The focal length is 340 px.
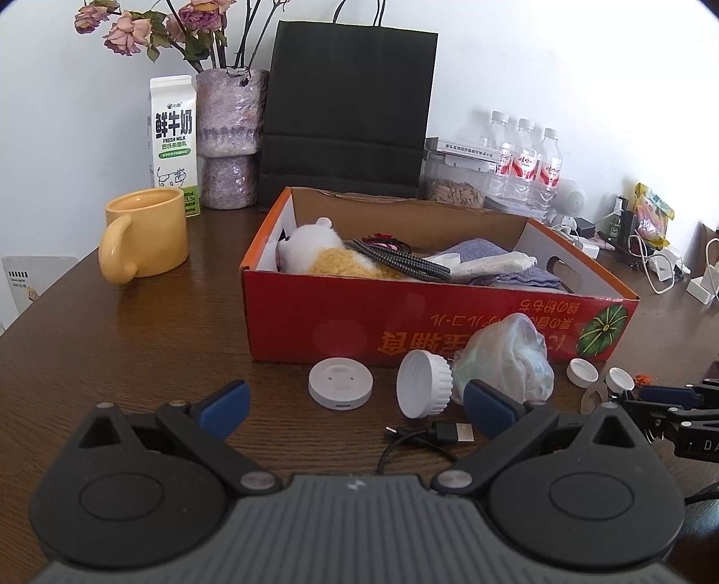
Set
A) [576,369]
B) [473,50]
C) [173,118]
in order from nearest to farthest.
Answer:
[576,369] → [173,118] → [473,50]

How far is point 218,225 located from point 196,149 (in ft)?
0.435

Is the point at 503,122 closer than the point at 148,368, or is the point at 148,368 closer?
the point at 148,368

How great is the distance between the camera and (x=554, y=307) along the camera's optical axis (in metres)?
0.215

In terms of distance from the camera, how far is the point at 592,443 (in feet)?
0.208

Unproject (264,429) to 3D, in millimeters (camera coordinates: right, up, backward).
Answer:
(-54, -74, -178)

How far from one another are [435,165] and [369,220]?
185 millimetres

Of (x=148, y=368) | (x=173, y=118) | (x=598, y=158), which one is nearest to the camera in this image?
(x=148, y=368)

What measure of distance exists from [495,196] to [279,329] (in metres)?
0.516

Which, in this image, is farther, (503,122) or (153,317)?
(503,122)

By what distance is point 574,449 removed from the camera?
0.063 m

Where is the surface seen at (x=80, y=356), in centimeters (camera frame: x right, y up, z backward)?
(-22.0, -4.4, -19.7)

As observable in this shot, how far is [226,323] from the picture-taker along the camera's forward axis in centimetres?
26.1

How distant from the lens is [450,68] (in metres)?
0.509

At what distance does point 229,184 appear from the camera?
0.507 m

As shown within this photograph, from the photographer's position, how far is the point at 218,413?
104mm

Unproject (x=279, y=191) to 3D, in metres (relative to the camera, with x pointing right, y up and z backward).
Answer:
(-0.126, 0.176, -0.514)

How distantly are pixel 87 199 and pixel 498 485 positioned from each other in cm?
88.7

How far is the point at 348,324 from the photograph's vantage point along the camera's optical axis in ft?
0.688

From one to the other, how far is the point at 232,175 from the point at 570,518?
57.6 cm

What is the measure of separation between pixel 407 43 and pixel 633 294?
0.460 m

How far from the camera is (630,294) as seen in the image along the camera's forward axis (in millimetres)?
235

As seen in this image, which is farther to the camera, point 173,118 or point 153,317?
point 173,118
